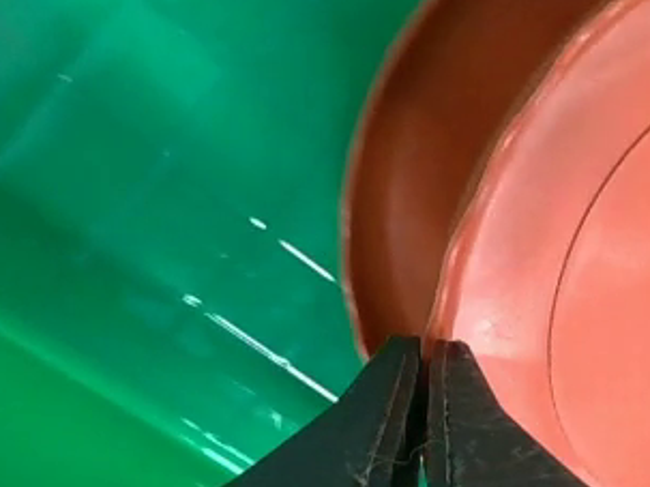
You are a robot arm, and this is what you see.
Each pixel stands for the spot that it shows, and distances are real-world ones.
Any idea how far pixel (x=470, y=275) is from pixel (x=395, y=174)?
5 centimetres

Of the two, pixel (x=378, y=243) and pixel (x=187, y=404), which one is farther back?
pixel (x=187, y=404)

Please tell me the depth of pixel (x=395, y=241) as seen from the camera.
19 centimetres

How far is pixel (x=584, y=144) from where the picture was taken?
14 centimetres

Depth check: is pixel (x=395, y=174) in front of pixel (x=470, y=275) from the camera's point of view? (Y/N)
N

